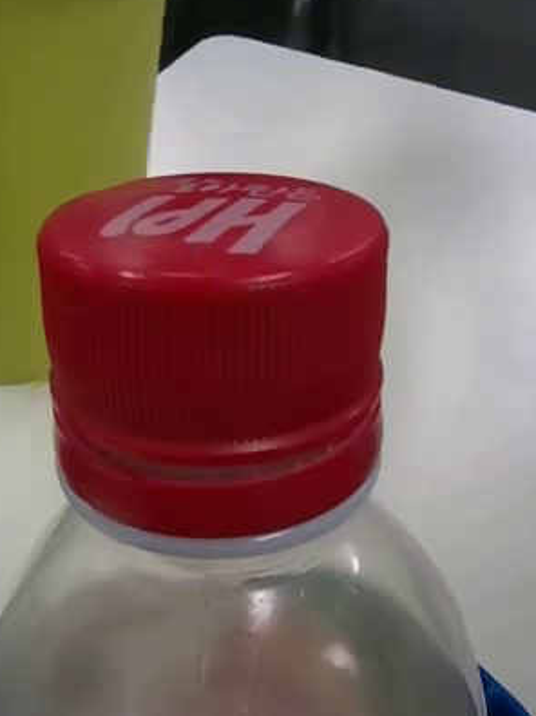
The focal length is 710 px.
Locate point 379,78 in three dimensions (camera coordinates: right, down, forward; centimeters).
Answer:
(12.6, -31.6, 84.9)

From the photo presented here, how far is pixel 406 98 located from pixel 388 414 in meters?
0.494

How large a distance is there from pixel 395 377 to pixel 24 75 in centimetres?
28.6

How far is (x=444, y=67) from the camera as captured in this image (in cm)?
320.4

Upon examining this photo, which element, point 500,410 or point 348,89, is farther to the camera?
point 348,89

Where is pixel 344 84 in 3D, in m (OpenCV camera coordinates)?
(0.085, -0.303, 0.830)

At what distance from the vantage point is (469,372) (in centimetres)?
48.9

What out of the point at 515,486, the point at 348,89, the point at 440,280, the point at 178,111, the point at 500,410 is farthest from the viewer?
the point at 348,89

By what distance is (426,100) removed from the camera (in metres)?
0.820

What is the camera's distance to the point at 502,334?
0.524 meters

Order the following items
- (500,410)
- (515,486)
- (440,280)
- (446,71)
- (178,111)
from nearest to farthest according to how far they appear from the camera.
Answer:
(515,486), (500,410), (440,280), (178,111), (446,71)

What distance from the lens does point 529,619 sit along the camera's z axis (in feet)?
1.155

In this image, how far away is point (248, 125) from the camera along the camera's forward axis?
2.376 ft

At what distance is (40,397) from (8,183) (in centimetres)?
13.9

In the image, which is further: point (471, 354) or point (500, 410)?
point (471, 354)

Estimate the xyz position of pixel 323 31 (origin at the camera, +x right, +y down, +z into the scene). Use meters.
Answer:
(0.098, -0.586, 1.347)

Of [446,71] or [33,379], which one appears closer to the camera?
[33,379]

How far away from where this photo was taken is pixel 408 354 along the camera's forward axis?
495 mm

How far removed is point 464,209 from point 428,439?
291 millimetres

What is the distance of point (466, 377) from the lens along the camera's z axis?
48.3cm

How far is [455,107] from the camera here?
32.15 inches

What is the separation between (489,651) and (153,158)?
1.626 ft

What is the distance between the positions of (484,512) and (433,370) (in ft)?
0.381
